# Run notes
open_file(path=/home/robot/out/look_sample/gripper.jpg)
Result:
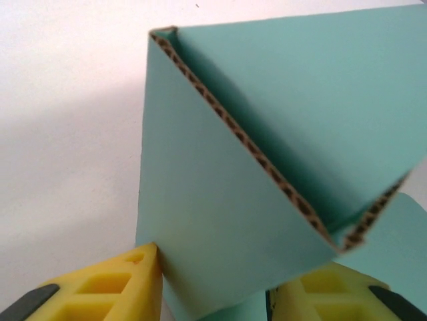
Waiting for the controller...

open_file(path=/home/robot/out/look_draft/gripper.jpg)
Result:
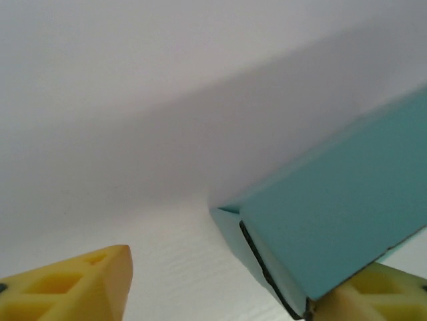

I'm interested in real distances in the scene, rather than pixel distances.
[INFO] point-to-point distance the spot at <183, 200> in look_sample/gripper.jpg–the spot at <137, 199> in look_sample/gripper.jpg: 7 centimetres
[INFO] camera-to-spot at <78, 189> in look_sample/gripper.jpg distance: 12 centimetres
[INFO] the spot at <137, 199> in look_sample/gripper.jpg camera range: 13 centimetres
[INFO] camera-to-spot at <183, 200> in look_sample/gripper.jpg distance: 6 centimetres
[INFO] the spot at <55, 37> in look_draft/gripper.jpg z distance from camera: 20 centimetres
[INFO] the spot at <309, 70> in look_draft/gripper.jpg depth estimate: 22 centimetres
